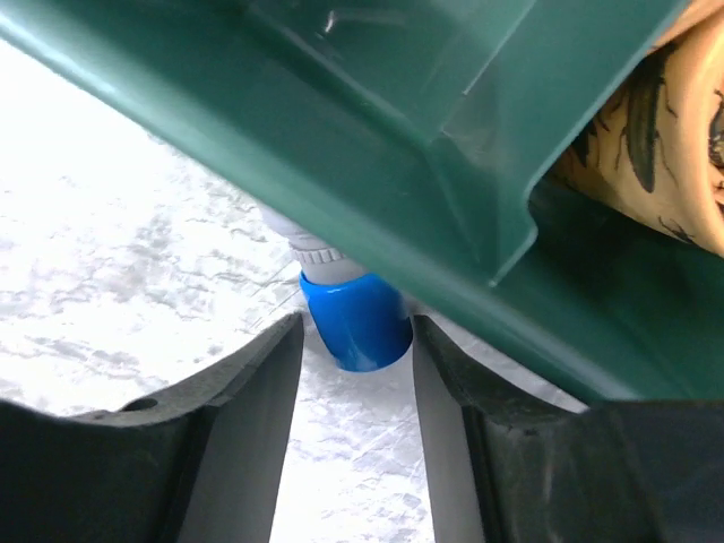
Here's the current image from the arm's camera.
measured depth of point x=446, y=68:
0.119 m
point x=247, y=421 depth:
0.089 m
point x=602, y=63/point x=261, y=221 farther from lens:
point x=261, y=221
